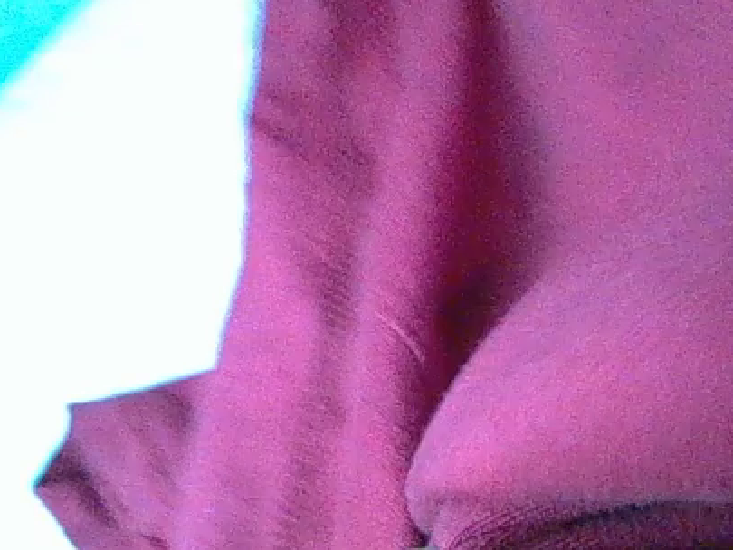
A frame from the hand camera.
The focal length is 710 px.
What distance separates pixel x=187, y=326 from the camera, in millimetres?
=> 310 mm
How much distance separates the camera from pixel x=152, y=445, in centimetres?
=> 27.5 cm
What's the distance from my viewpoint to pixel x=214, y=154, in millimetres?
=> 365 mm
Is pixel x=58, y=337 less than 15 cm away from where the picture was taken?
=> no
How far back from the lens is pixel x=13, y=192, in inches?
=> 17.0 in
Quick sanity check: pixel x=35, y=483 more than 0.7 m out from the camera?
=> no
